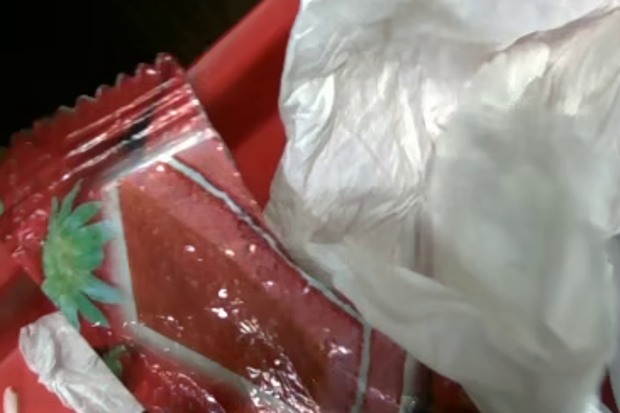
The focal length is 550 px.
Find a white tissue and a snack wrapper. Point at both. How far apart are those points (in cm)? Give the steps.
White tissue: pixel (500, 117), depth ≈ 8.6 cm
Snack wrapper: pixel (282, 393), depth ≈ 8.5 cm
Offset in the image plane ≈ 5.5 cm
Depth offset = 8.6 − 8.5 = 0.1 cm
Distance = √(offset in the image plane² + depth offset²) = √(5.5² + 0.1²) = 5.5 cm
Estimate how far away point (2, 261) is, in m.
0.080
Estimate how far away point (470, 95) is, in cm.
8.6
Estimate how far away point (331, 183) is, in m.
0.087
